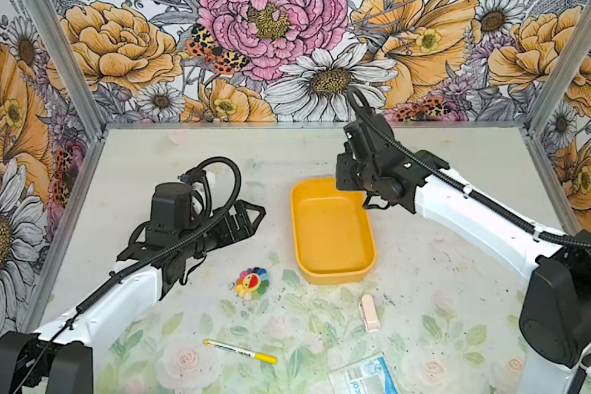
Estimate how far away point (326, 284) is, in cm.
95.6
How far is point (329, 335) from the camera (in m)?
0.880
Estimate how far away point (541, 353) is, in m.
0.522
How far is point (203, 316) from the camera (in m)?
0.903
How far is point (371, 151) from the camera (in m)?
0.690
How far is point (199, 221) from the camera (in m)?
0.771
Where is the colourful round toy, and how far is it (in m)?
(252, 284), 0.931 m
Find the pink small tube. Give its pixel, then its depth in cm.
(369, 312), 88.1 cm
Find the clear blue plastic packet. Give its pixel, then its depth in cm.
(364, 388), 81.2 cm
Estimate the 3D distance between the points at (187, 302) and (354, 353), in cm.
34.2
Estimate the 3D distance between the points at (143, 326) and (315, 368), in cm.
33.9
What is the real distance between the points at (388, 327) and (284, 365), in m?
0.212
